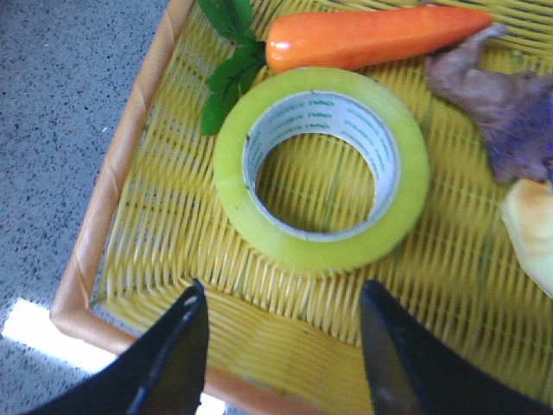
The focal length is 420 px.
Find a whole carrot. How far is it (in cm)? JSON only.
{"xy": [371, 39], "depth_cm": 26.0}
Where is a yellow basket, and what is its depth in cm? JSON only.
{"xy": [113, 181], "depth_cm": 21.4}
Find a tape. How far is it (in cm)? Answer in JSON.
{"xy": [321, 169], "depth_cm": 27.6}
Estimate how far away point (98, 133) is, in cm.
29.2
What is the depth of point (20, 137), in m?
0.293
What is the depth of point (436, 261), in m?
0.255
